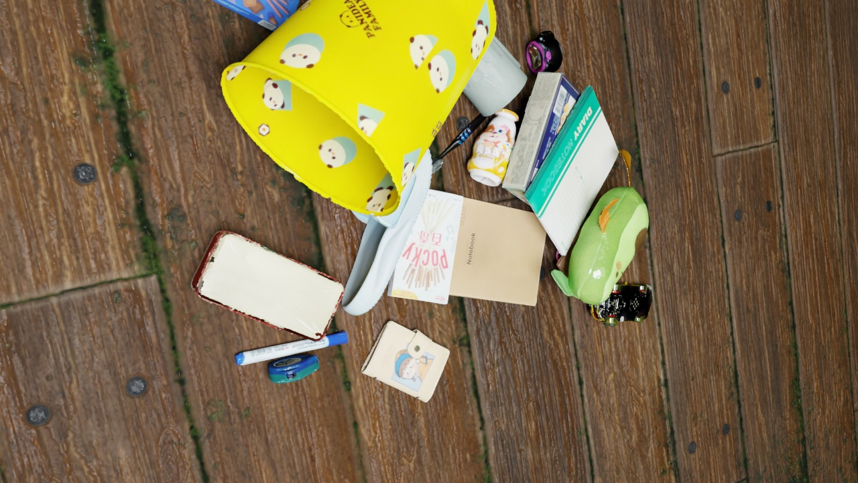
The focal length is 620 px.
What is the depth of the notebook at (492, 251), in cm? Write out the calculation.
Edges: (506, 206), (492, 301)
Real size ~ 14.5 cm
Apparent size = sqrt((506 - 492)**2 + (301 - 206)**2) = 96 px
Depth = focal length * real size / apparent size = 620 * 14.5 / 96 = 93.6 cm
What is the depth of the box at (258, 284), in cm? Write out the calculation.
Edges: (202, 258), (332, 317)
Real size ~ 17.4 cm
Apparent size = sqrt((332 - 202)**2 + (317 - 258)**2) = 143 px
Depth = focal length * real size / apparent size = 620 * 17.4 / 143 = 75.4 cm
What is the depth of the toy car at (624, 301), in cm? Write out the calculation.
Edges: (587, 306), (652, 296)
Real size ~ 11.2 cm
Apparent size = sqrt((652 - 587)**2 + (306 - 296)**2) = 66 px
Depth = focal length * real size / apparent size = 620 * 11.2 / 66 = 105.2 cm
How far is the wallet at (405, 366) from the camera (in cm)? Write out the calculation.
Edges: (372, 346), (440, 377)
Real size ~ 10.6 cm
Apparent size = sqrt((440 - 372)**2 + (377 - 346)**2) = 75 px
Depth = focal length * real size / apparent size = 620 * 10.6 / 75 = 87.6 cm
